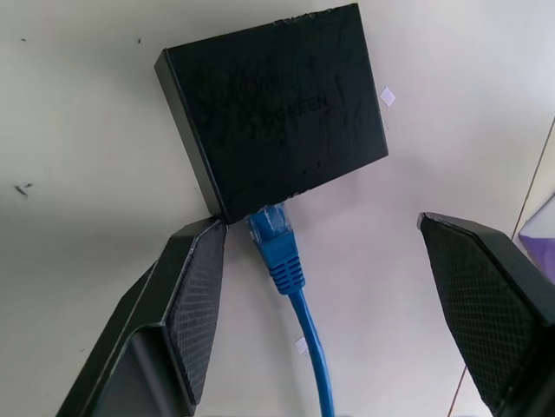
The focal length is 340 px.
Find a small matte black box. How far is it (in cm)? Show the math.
Pixel: (274, 108)
Endpoints: (182, 140), (375, 91)
Span in the image = √((375 - 182)² + (140 - 91)²) = 199 px
True span ≈ 6.0 cm
Depth = focal length · true span / span in the image = 340 · 6.0 / 199 = 10.3 cm
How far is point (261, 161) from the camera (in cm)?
9.3
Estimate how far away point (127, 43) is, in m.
0.09
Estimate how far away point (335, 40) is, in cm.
9.8
